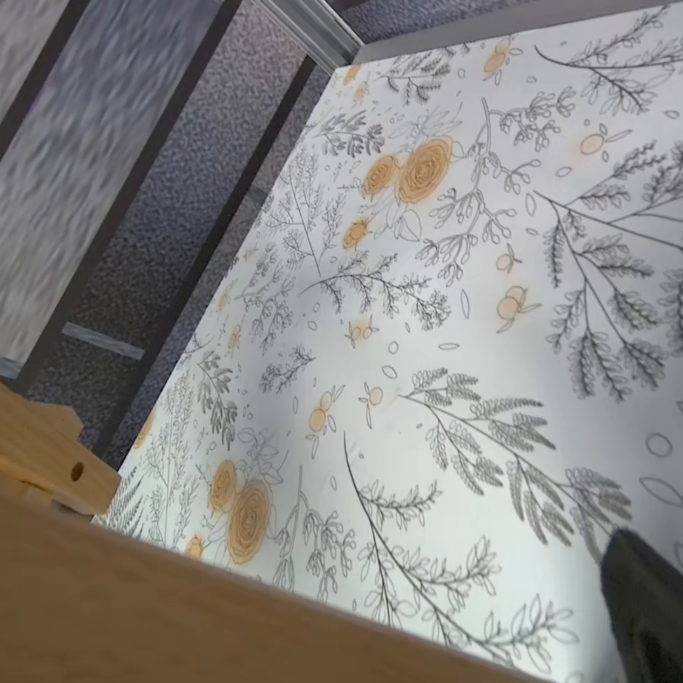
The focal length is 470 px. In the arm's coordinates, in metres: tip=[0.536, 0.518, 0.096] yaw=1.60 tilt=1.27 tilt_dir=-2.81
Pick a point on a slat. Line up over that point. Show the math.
Slat: pixel (15, 606)
Where the gripper would land: (541, 602)
Error right in the picture ~ 0.024 m (measured parallel to the ground, though from here the point appears left of the landing spot)
Error up in the picture ~ -0.016 m
Picture right, in the arm's axes = (cos(yaw), sin(yaw)) = (cos(1.60), sin(1.60)) = (-0.029, 1.000)
Picture up, in the arm's axes = (-sin(yaw), cos(yaw)) = (-1.000, -0.029)
Move = error right * picture right + error up * picture up = 0.024 * (-0.029, 1.000) + (-0.016) * (-1.000, -0.029) = (0.015, 0.024) m
New position = tip + move = (0.536, 0.518) + (0.015, 0.024) = (0.551, 0.542) m
Length of the move = sqrt(0.015**2 + 0.024**2) = 0.028 m
Lined up to begin with (within 0.02 m)? 0.028 >= 0.02, so no
